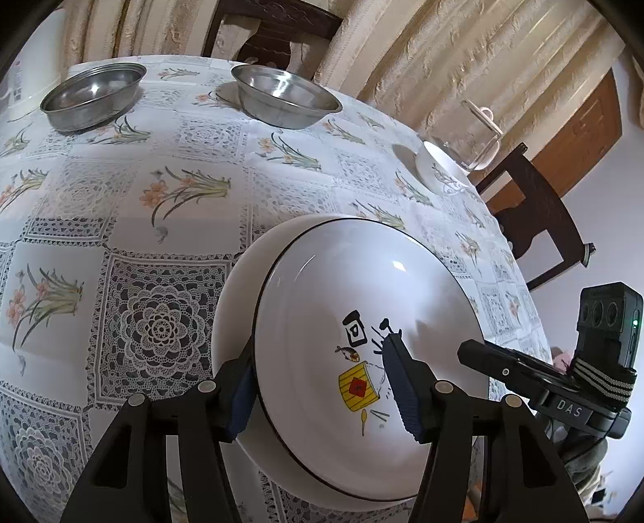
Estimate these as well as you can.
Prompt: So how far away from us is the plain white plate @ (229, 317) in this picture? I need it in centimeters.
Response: 10.8cm

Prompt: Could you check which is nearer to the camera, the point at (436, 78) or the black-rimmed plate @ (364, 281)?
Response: the black-rimmed plate @ (364, 281)

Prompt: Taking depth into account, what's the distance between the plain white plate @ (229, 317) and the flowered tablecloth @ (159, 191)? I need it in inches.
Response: 5.5in

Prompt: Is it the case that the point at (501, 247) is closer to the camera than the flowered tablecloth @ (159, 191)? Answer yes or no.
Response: no

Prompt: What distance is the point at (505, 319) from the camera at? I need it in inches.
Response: 12.3in

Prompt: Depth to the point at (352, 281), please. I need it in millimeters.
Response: 166mm

